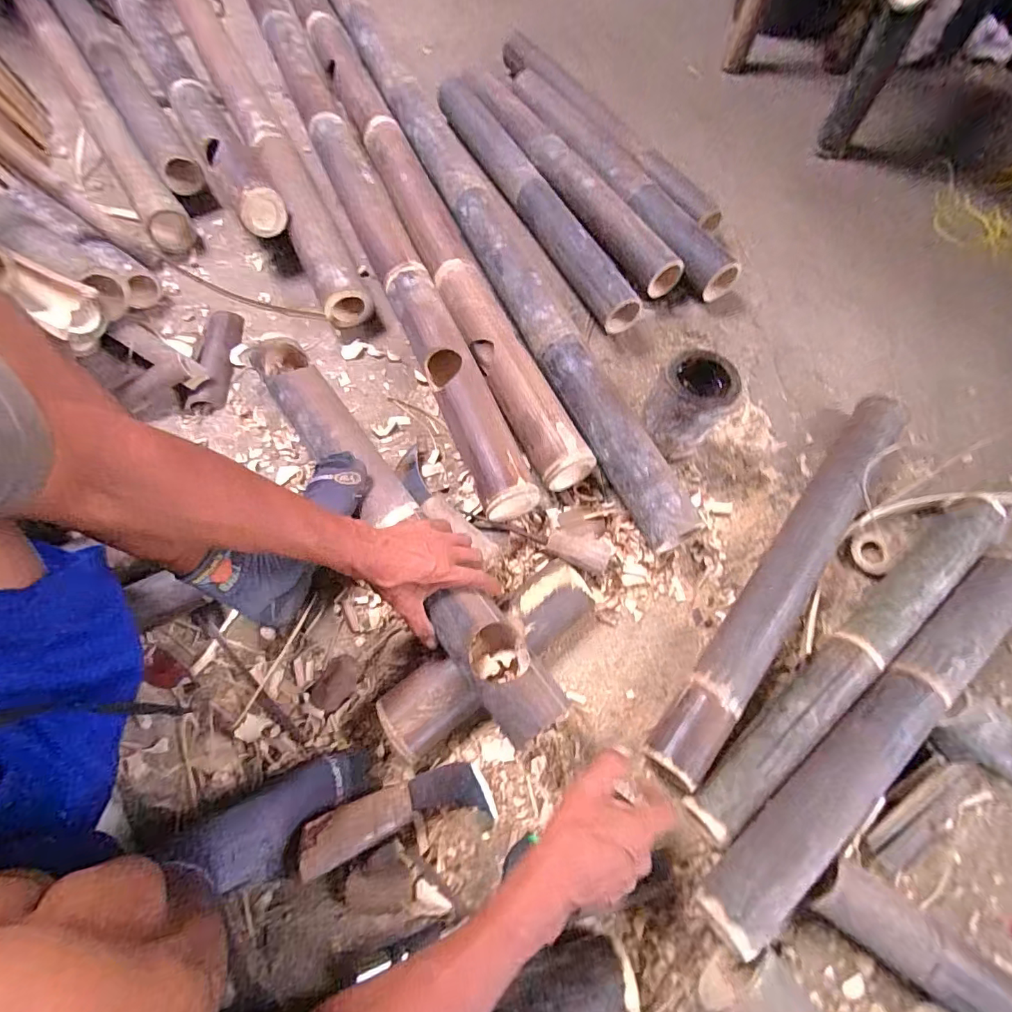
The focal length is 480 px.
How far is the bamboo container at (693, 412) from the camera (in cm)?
66.4
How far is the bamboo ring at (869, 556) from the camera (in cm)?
64.6
